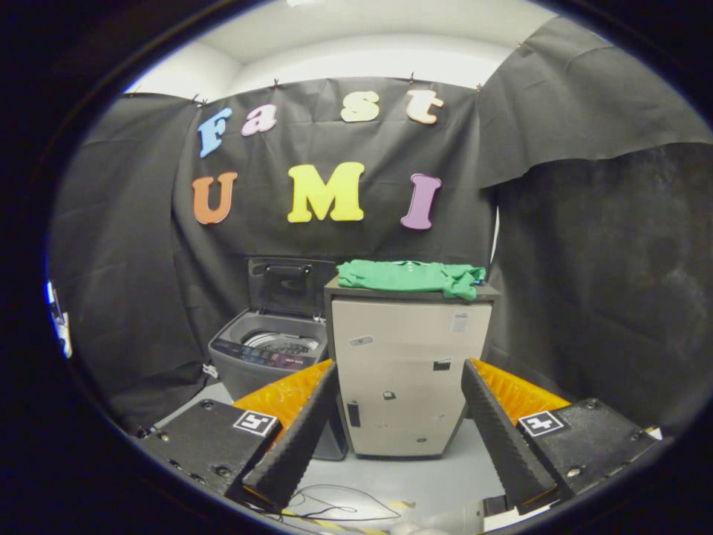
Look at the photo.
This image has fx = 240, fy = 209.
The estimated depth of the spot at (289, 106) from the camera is 95.8 cm.
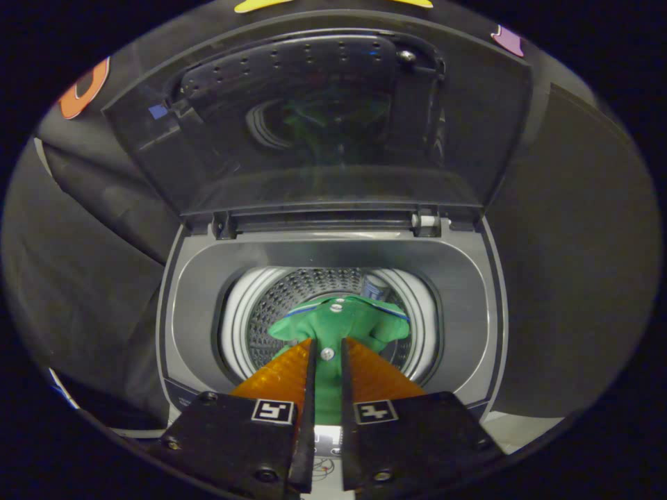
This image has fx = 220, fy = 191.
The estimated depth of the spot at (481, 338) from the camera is 15.2 cm.
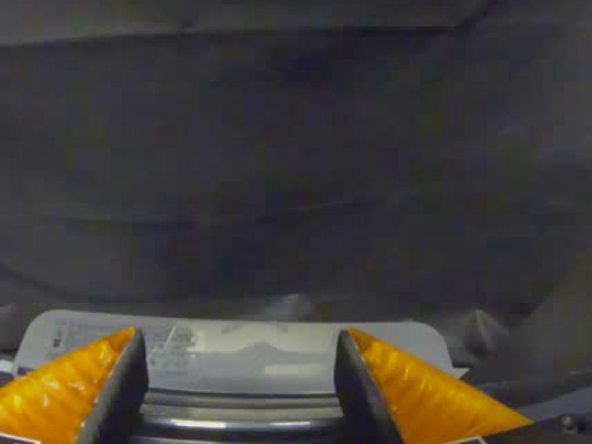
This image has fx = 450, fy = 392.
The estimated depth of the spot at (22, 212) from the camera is 56.1 cm.
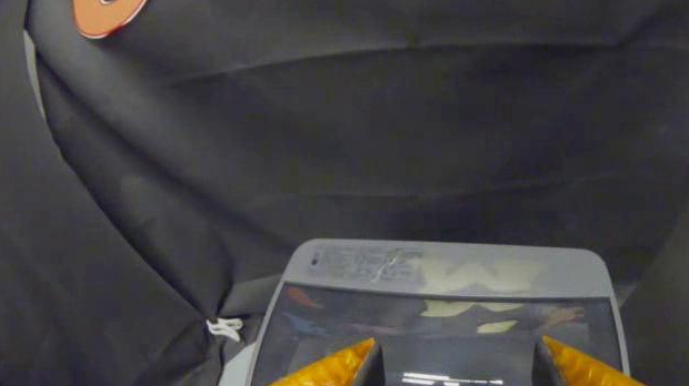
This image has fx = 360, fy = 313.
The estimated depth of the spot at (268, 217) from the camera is 81.1 cm.
